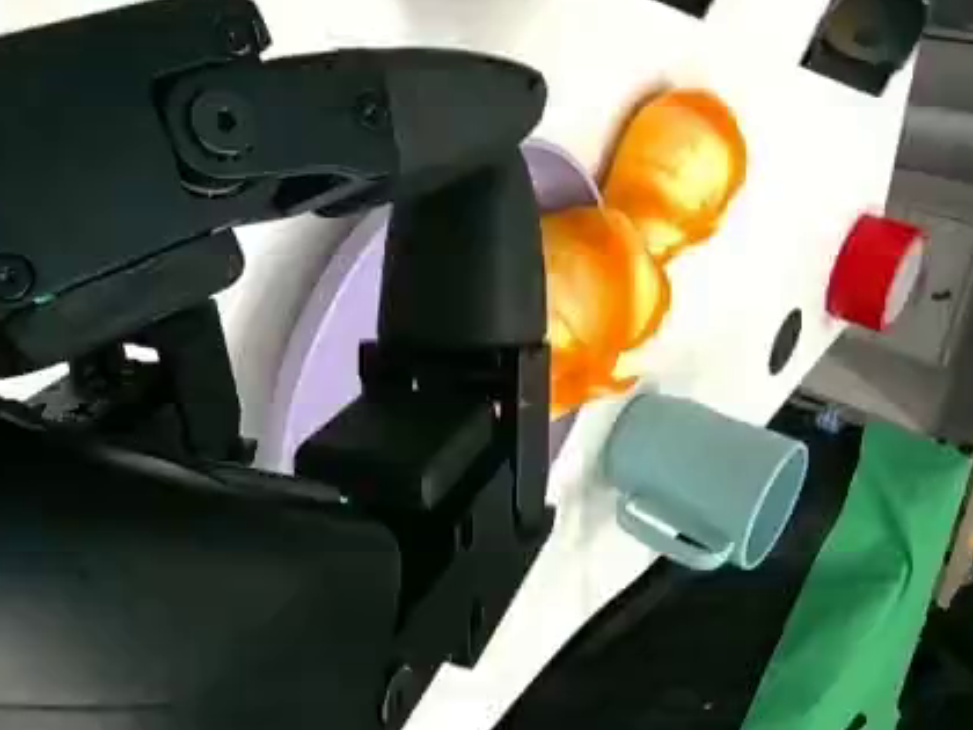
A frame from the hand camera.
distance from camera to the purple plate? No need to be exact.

The depth is 0.28 m.

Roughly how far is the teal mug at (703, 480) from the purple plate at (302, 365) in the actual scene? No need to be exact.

About 0.29 m.

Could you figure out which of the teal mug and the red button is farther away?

Farther: the red button

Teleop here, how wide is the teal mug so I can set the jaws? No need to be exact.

roughly 0.11 m

